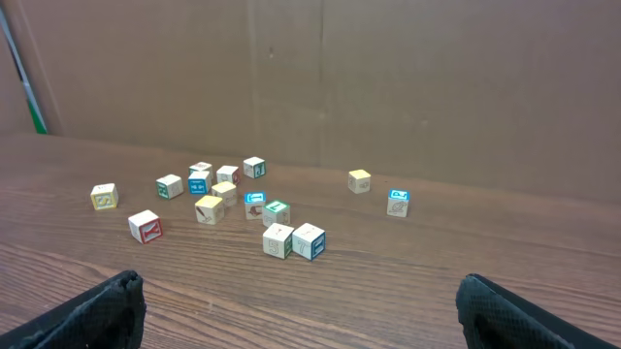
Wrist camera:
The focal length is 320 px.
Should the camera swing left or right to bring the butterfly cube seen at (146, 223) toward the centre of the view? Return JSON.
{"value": "left"}
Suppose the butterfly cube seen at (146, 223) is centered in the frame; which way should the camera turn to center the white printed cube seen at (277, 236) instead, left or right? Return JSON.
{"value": "right"}
